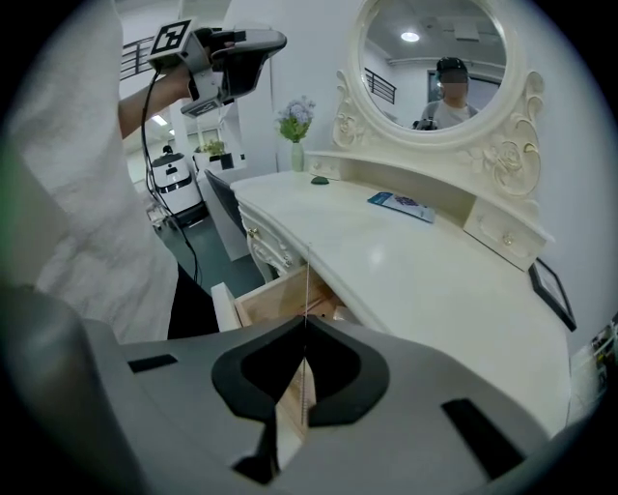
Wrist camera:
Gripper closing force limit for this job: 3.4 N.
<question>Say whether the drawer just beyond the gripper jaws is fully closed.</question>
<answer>No, it is open.</answer>
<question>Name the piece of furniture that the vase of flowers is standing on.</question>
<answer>The white dressing table.</answer>
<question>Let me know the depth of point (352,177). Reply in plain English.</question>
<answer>The camera's distance to point (352,177) comes out to 49.1 cm.</answer>
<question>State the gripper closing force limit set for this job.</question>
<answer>The gripper closing force limit is 3.4 N.</answer>
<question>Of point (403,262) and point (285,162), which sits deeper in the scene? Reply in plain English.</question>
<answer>For point (403,262) versus point (285,162), the deeper object is point (285,162).</answer>
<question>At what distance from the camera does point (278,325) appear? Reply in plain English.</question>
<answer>The camera's distance to point (278,325) comes out to 8.7 cm.</answer>
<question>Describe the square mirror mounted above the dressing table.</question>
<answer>The mirror is not square; it has a rounded shape with an ornate cream frame.</answer>
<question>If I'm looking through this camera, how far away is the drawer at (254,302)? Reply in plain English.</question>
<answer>The estimated depth of the drawer at (254,302) from the camera is 20.3 cm.</answer>
